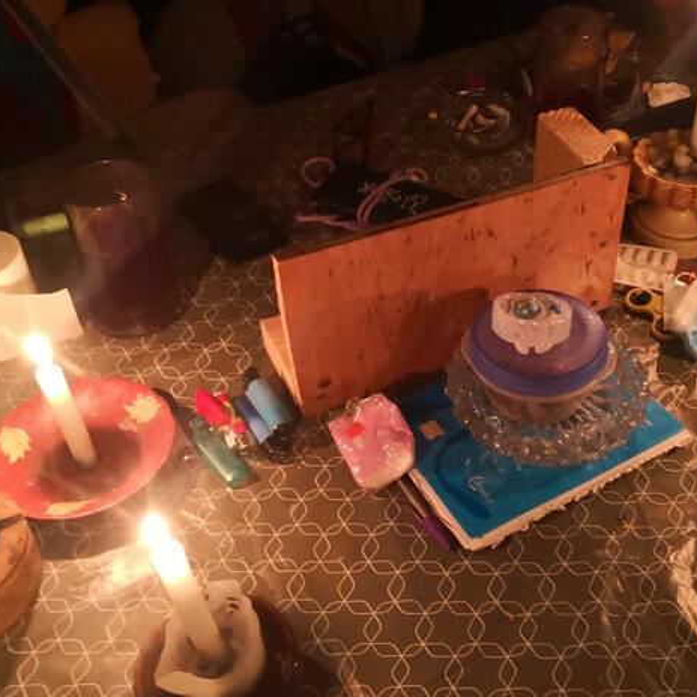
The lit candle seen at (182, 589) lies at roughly 0.83 m from the camera.
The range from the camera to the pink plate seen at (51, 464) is 1.03 m.
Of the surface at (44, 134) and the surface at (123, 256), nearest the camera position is the surface at (123, 256).
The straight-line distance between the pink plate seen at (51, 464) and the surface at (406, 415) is 0.27 m.
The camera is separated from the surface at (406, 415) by 1.06 m.
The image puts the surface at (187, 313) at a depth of 1.18 m.
